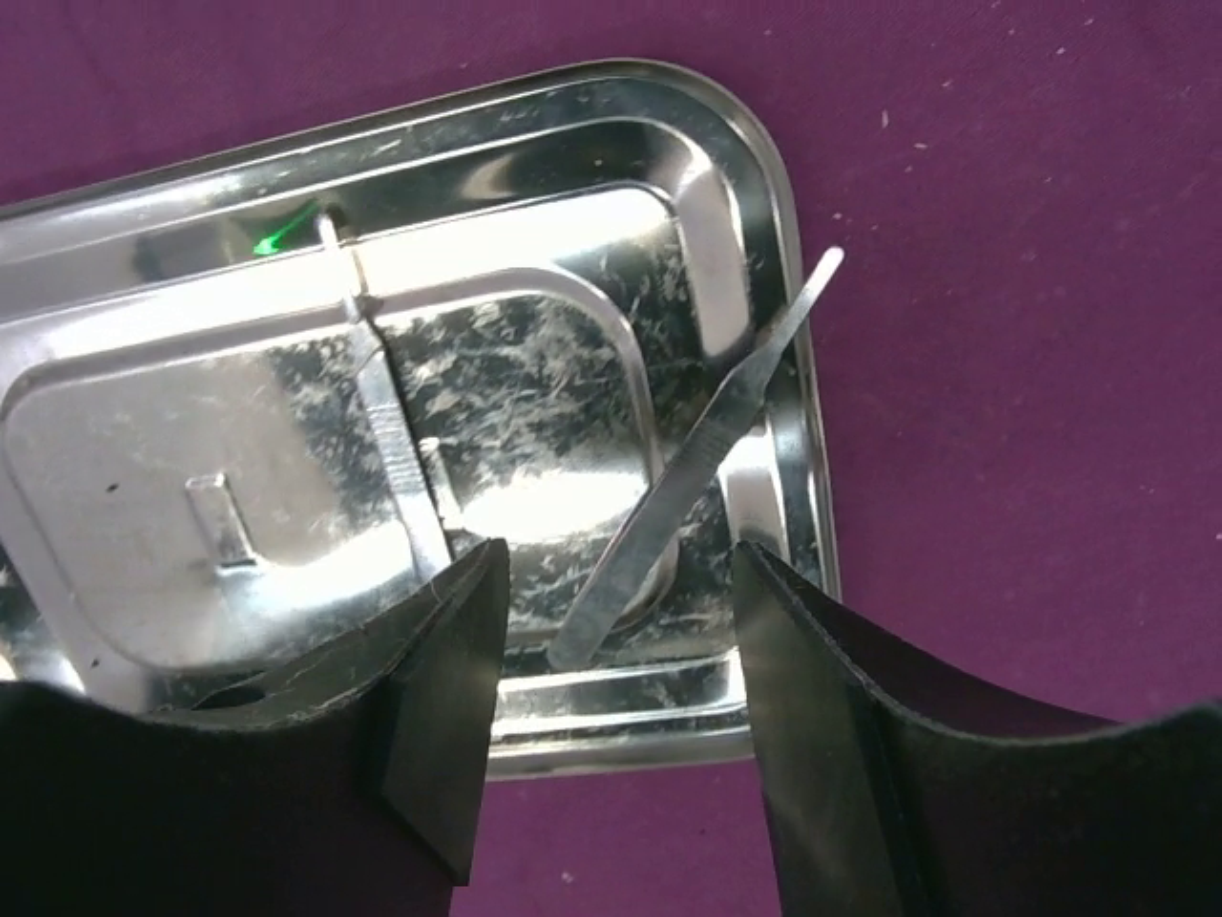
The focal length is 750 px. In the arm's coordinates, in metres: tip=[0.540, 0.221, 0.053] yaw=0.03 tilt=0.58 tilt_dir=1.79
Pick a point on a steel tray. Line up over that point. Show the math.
Steel tray: at (575, 247)
Spot straight below the gripper: (638, 501)
Error right in the image ≈ -0.013 m
Error up in the image ≈ 0.058 m
Image right, in the arm's axes = (cos(yaw), sin(yaw)) = (cos(0.03), sin(0.03)) = (1.000, 0.030)
Image up, in the arm's axes = (-sin(yaw), cos(yaw)) = (-0.030, 1.000)
Move = error right · image right + error up · image up = -0.013 · (1.000, 0.030) + 0.058 · (-0.030, 1.000) = (-0.015, 0.058) m
New position = tip + move = (0.540, 0.221) + (-0.015, 0.058) = (0.525, 0.279) m
Length of the move = √((-0.015)² + 0.058²) = 0.060 m
Already lined up (within 0.02 m)? 0.060 ≥ 0.02, so no
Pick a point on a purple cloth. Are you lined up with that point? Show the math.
Purple cloth: at (1007, 161)
Spot straight below the gripper: (638, 501)
Error right in the image ≈ 0.073 m
Error up in the image ≈ 0.076 m
Image right, in the arm's axes = (cos(yaw), sin(yaw)) = (cos(0.03), sin(0.03)) = (1.000, 0.030)
Image up, in the arm's axes = (-sin(yaw), cos(yaw)) = (-0.030, 1.000)
Move = error right · image right + error up · image up = 0.073 · (1.000, 0.030) + 0.076 · (-0.030, 1.000) = (0.071, 0.078) m
New position = tip + move = (0.540, 0.221) + (0.071, 0.078) = (0.611, 0.299) m
Length of the move = √(0.071² + 0.078²) = 0.105 m
Lined up (within 0.02 m)? 0.105 ≥ 0.02, so no
